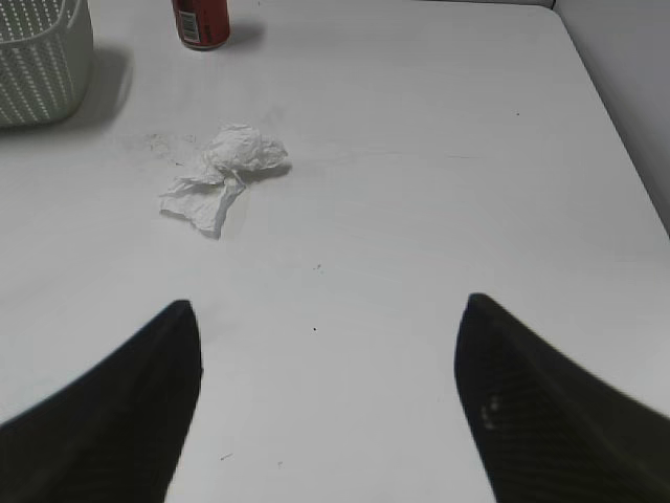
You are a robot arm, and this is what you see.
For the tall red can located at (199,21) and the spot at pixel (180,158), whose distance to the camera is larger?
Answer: The tall red can located at (199,21)
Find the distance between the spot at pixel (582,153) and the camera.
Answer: About 46.3 centimetres
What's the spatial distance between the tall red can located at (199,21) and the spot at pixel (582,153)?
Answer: About 38.1 centimetres
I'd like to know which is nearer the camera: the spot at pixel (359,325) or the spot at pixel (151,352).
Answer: The spot at pixel (151,352)
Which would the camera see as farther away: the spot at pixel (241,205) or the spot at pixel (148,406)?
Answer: The spot at pixel (241,205)
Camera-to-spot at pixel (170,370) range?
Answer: About 9.9 centimetres
